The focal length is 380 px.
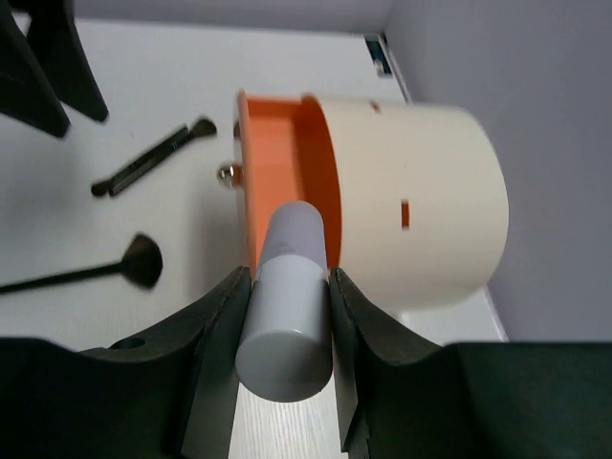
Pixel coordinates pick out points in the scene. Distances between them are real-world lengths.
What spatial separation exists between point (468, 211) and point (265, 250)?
0.743ft

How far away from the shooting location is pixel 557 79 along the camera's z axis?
461 mm

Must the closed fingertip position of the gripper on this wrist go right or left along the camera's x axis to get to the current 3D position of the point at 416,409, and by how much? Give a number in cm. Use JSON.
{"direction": "right", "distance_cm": 2.0}

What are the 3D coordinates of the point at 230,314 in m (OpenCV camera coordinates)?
(-0.021, 0.022, 0.104)

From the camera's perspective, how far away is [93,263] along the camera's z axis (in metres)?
0.47

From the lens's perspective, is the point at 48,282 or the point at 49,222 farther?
the point at 49,222

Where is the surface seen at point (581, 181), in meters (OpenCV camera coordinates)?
(0.330, -0.065, 0.443)

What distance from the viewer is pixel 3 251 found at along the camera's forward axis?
44.7 centimetres

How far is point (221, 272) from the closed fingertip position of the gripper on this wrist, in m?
0.37

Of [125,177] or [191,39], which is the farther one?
[191,39]

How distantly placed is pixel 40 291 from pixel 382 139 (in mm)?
424

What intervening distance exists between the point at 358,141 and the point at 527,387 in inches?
11.56

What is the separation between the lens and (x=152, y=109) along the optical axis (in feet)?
1.92

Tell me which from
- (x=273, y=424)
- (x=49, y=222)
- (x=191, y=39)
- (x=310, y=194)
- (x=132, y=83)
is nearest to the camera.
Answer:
(x=310, y=194)

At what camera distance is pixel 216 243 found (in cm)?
51.4

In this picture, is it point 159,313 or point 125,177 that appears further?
point 125,177

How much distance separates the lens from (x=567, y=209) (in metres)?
0.46

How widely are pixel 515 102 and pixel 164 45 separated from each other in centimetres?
57.7

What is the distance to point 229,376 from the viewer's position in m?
0.10

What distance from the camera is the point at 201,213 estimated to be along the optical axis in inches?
20.78

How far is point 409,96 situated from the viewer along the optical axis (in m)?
0.74

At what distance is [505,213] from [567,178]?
0.655 ft

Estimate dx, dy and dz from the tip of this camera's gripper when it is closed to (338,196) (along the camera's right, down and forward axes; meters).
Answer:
(0.031, -0.047, 0.146)

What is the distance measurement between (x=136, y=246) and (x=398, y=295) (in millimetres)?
335

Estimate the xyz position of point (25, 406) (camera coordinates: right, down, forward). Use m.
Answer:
(-0.025, 0.015, 0.033)

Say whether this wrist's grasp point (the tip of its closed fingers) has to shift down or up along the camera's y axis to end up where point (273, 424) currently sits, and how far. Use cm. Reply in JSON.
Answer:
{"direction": "down", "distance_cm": 20.3}

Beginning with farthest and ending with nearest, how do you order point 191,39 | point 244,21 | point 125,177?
point 244,21 → point 191,39 → point 125,177
